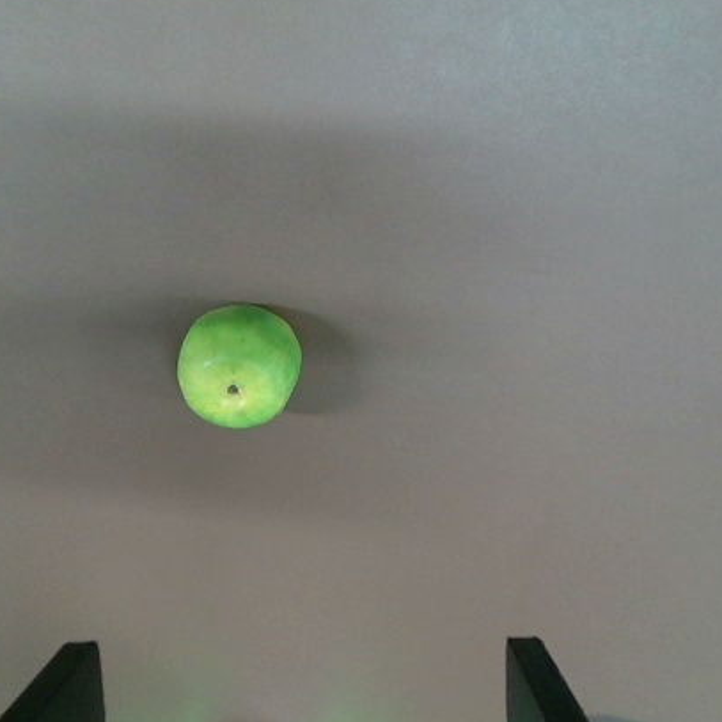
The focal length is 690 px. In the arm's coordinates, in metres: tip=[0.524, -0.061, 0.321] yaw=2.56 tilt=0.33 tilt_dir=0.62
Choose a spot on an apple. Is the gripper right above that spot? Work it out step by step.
Apple: pixel (242, 355)
Spot straight below the gripper: (388, 293)
Gap right in the picture ≈ -0.085 m
Gap up in the picture ≈ -0.025 m
Picture right, in the arm's axes = (cos(yaw), sin(yaw)) = (cos(2.56), sin(2.56)) = (-0.836, 0.549)
Picture up, in the arm's axes = (-sin(yaw), cos(yaw)) = (-0.549, -0.836)
Move = gap right × picture right + gap up × picture up = -0.085 × (-0.836, 0.549) + (-0.025) × (-0.549, -0.836) = (0.085, -0.026) m
Goal = tip + move = (0.524, -0.061) + (0.085, -0.026) = (0.609, -0.087) m
Distance to move = √(0.085² + (-0.026)²) = 0.089 m
Lined up (within 0.02 m)? 0.089 ≥ 0.02, so no
